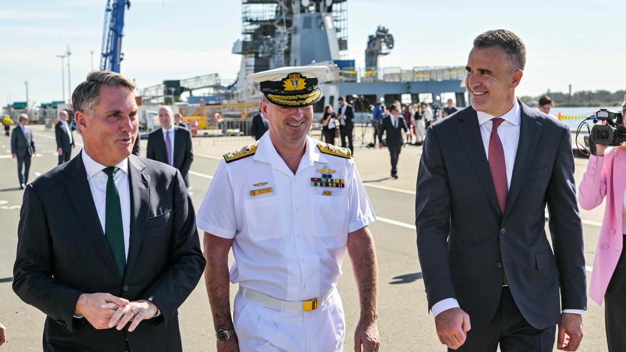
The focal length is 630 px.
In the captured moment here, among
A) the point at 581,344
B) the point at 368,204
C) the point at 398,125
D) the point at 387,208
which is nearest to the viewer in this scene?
the point at 368,204

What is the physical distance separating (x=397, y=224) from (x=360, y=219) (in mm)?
6921

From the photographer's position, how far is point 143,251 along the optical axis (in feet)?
9.44

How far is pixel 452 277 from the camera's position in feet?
10.3

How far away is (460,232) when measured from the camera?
311 centimetres

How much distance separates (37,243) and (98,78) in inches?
31.0

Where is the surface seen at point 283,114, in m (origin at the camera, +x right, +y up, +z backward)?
(-0.14, 0.30, -3.11)

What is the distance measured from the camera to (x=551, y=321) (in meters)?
3.04

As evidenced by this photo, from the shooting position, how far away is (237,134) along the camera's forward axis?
4212 cm

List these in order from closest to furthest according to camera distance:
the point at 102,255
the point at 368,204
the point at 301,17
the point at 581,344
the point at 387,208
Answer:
the point at 102,255 < the point at 368,204 < the point at 581,344 < the point at 387,208 < the point at 301,17

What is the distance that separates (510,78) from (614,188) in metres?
1.20

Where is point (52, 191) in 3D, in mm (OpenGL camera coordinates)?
(-1164, -71, -2814)

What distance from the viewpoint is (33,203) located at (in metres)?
2.78

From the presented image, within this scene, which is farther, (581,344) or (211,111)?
(211,111)

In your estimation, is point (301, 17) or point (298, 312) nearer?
point (298, 312)

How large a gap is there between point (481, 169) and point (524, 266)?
50 centimetres

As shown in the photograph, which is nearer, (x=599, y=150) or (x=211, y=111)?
(x=599, y=150)

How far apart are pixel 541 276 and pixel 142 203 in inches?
76.4

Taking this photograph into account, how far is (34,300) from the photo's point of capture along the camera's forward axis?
108 inches

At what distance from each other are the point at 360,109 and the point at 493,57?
4376 cm

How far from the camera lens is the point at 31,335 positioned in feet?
18.0

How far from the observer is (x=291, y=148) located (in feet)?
10.3

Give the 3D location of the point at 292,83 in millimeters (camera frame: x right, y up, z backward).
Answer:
(-100, 454, -3109)
